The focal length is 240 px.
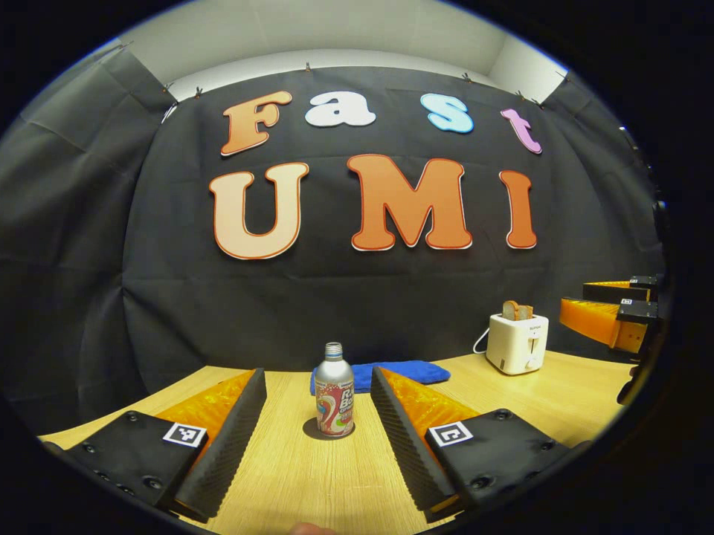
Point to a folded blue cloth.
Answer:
[404, 368]

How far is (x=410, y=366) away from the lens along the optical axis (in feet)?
1.902

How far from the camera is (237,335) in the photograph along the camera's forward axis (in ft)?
2.054

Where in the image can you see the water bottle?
(334, 390)

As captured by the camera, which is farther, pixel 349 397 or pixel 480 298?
pixel 480 298

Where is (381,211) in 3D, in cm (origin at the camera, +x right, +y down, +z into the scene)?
(7.1, -17.6, 64.7)

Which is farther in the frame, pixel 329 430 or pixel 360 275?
pixel 360 275

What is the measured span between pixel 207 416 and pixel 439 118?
1034mm

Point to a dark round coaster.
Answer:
(314, 432)

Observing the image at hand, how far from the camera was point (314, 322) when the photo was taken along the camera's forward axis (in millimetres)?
641

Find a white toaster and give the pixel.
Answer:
[517, 342]

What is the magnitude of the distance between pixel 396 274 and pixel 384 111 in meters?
0.656

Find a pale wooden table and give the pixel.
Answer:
(313, 483)

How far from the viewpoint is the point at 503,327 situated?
544 millimetres

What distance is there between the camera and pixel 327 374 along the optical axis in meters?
0.311

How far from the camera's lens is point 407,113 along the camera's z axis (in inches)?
27.41

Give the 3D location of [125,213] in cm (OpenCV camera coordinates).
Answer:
(-85.2, -24.9, 55.5)

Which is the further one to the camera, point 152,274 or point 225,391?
point 152,274

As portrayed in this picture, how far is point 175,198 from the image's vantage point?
0.628 meters

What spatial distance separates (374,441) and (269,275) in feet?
1.769

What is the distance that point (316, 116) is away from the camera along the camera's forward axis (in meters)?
0.666

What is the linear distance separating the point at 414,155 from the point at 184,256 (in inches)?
32.81
